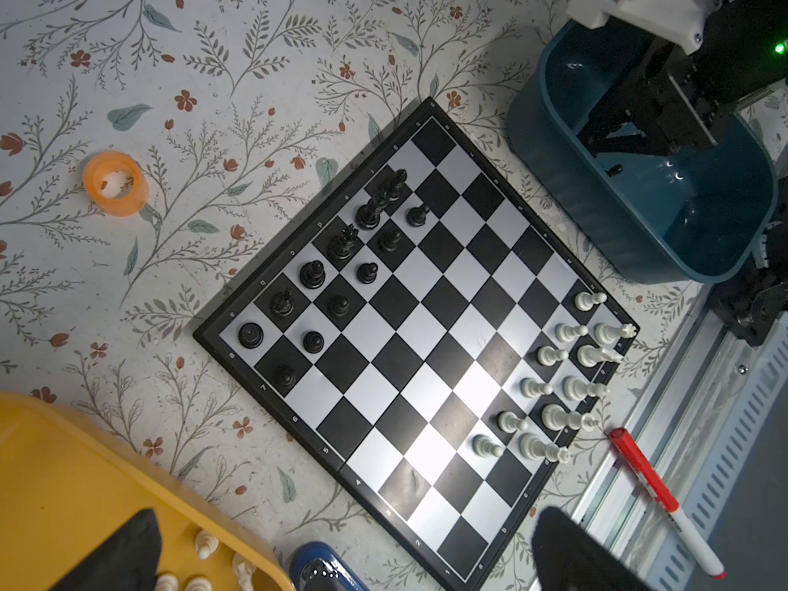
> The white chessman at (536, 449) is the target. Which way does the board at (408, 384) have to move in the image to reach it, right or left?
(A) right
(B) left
(A)
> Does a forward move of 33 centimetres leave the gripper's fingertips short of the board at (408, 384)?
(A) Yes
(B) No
(B)
